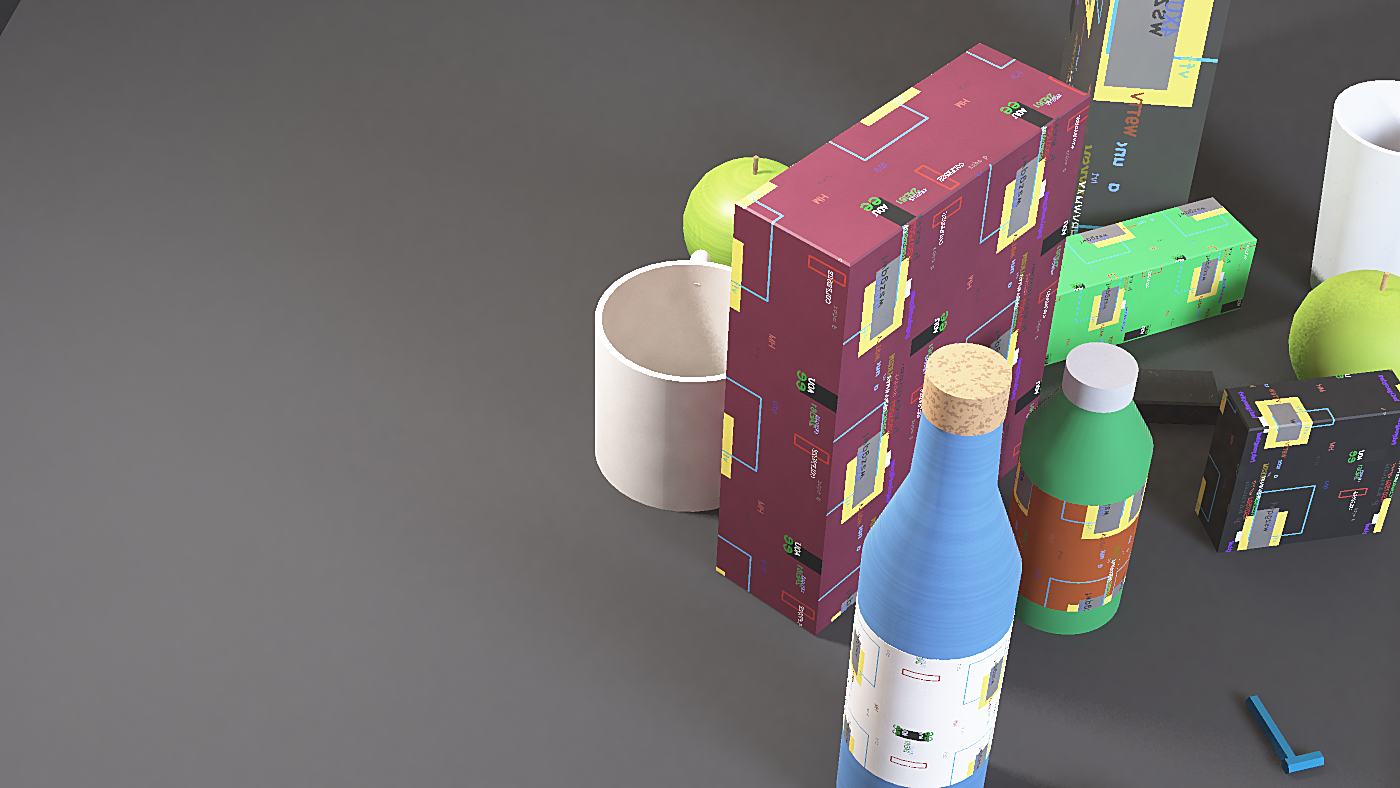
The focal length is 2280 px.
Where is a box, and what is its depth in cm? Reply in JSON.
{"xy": [873, 304], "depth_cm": 90.3}
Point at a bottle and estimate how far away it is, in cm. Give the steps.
Location: (936, 594)
Endpoints: (861, 560), (1019, 579)
Size in the image = √((1019 − 861)² + (579 − 560)²) = 159 px
Actual size ≈ 5.9 cm
Distance from the camera = focal length × actual size ÷ size in the image = 2280 × 5.9 ÷ 159 = 84.6 cm
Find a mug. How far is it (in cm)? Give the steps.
Location: (655, 411)
Endpoints: (652, 506), (664, 262)
Size in the image = √((664 − 652)² + (506 − 262)²) = 244 px
Actual size ≈ 11.5 cm
Distance from the camera = focal length × actual size ÷ size in the image = 2280 × 11.5 ÷ 244 = 107.5 cm
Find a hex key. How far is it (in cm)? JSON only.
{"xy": [1279, 741], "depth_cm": 96.6}
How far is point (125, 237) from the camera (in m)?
1.21
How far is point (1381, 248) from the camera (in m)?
1.16
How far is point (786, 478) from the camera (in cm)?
96.7
